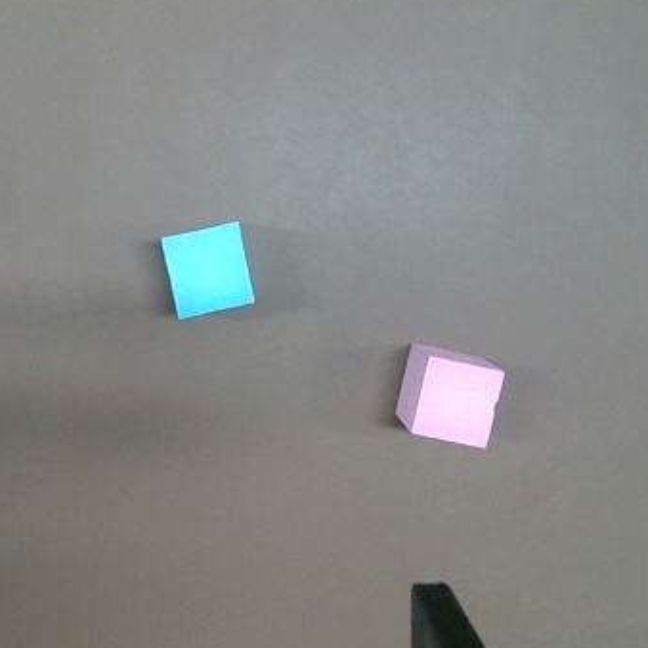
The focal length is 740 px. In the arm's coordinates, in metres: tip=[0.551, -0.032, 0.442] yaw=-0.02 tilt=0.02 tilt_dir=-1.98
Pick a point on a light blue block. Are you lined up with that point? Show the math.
Light blue block: pixel (205, 260)
Going straight down, the gripper lands at: (231, 326)
Error right in the picture: about -0.017 m
Error up in the picture: about 0.056 m
Picture right, in the arm's axes = (cos(yaw), sin(yaw)) = (cos(-0.02), sin(-0.02)) = (1.000, -0.020)
Picture up, in the arm's axes = (-sin(yaw), cos(yaw)) = (0.020, 1.000)
Move = error right * picture right + error up * picture up = -0.017 * (1.000, -0.020) + 0.056 * (0.020, 1.000) = (-0.016, 0.056) m
Target = tip + move = (0.551, -0.032) + (-0.016, 0.056) = (0.535, 0.024) m
Length of the move = sqrt((-0.016)^2 + 0.056^2) = 0.058 m
Lined up (within 0.02 m)? 0.058 >= 0.02, so no
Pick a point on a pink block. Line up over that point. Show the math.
Pink block: pixel (452, 390)
Going straight down, the gripper lands at: (231, 326)
Error right in the picture: about 0.166 m
Error up in the picture: about -0.045 m
Picture right, in the arm's axes = (cos(yaw), sin(yaw)) = (cos(-0.02), sin(-0.02)) = (1.000, -0.020)
Picture up, in the arm's axes = (-sin(yaw), cos(yaw)) = (0.020, 1.000)
Move = error right * picture right + error up * picture up = 0.166 * (1.000, -0.020) + (-0.045) * (0.020, 1.000) = (0.165, -0.048) m
Target = tip + move = (0.551, -0.032) + (0.165, -0.048) = (0.716, -0.080) m
Length of the move = sqrt(0.165^2 + (-0.048)^2) = 0.172 m
Lined up to begin with (within 0.02 m)? 0.172 >= 0.02, so no
